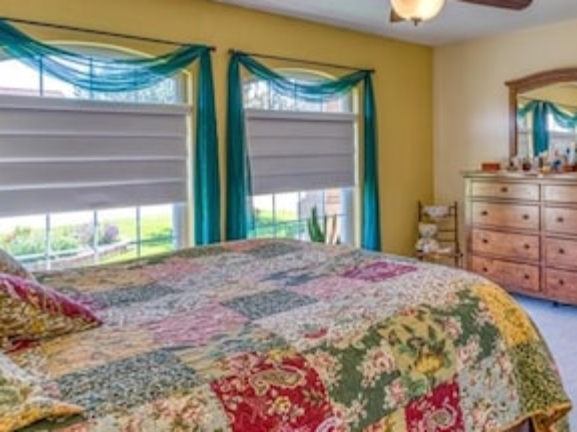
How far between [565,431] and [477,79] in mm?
3934

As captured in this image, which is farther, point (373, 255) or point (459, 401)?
point (373, 255)

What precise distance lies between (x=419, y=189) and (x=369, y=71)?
53.9 inches

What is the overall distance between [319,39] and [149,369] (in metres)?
3.84

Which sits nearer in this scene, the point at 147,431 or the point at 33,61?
the point at 147,431

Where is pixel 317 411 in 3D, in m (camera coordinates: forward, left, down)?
(1.47, -0.08, 0.48)

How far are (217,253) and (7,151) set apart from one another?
145 cm

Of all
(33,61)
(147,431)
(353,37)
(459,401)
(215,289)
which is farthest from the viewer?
(353,37)

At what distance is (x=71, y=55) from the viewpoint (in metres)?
3.61

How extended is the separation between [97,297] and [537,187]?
3.42 m

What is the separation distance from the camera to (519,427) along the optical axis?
6.65 ft

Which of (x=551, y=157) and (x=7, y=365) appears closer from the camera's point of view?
(x=7, y=365)

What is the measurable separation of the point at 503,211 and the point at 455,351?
10.2 feet

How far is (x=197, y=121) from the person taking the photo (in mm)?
4126

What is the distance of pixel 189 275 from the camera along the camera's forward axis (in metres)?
2.52

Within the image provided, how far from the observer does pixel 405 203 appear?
5570 mm

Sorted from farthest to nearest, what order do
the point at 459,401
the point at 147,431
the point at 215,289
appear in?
the point at 215,289 > the point at 459,401 > the point at 147,431

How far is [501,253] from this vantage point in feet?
15.2

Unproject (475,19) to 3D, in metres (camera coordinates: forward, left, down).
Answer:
(4.38, -1.57, -1.65)

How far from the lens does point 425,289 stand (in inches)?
79.2

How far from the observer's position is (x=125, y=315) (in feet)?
6.54

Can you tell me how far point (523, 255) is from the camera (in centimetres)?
446

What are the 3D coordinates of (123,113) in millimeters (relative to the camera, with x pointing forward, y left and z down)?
(3863, 1045, -691)
